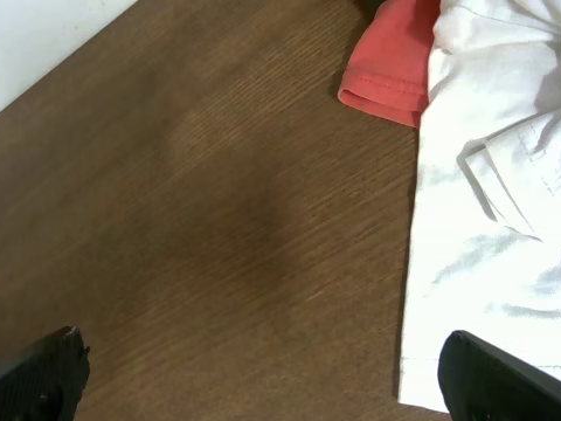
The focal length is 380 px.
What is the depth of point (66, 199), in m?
0.277
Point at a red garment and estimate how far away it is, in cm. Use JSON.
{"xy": [385, 81], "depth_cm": 20.3}
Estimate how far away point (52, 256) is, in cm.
27.1
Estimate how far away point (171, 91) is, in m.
0.263
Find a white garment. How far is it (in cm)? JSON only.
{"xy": [525, 278], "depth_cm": 17.0}
